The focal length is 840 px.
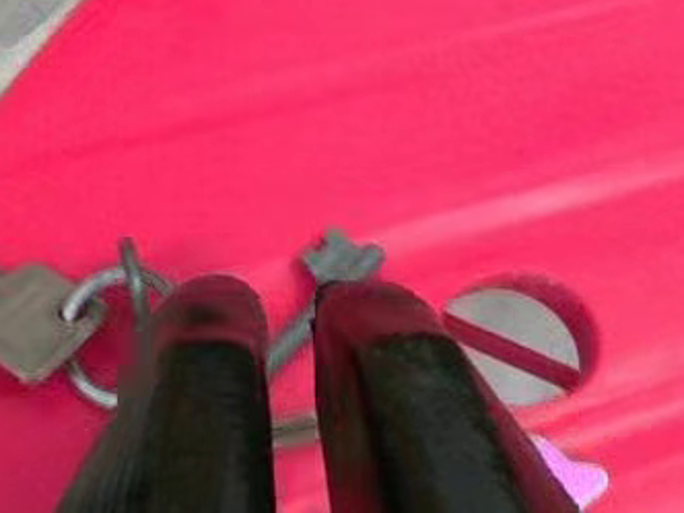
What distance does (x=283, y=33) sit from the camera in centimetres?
20.5

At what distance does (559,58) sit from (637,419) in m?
0.091

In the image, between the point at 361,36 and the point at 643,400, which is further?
the point at 361,36

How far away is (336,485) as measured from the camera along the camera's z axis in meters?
0.078

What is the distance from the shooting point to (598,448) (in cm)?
16.4

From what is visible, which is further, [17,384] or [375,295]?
[17,384]

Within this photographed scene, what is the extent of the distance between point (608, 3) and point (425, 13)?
0.157 ft

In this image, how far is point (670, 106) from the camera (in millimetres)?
207

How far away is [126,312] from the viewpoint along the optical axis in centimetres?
16.5

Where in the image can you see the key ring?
(108, 338)

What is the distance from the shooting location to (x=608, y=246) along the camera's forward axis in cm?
18.6

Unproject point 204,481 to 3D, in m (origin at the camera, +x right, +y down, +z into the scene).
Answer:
(-0.010, 0.016, 0.058)

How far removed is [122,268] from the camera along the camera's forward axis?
0.165m

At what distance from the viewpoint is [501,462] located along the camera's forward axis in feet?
0.205

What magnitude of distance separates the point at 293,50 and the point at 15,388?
0.103 metres

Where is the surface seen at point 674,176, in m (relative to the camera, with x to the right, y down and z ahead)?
(0.074, -0.018, 0.197)

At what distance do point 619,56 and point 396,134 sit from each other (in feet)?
0.205

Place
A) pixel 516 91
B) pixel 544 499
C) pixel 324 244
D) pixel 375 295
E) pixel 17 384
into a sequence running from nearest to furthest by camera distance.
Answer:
1. pixel 544 499
2. pixel 375 295
3. pixel 17 384
4. pixel 324 244
5. pixel 516 91
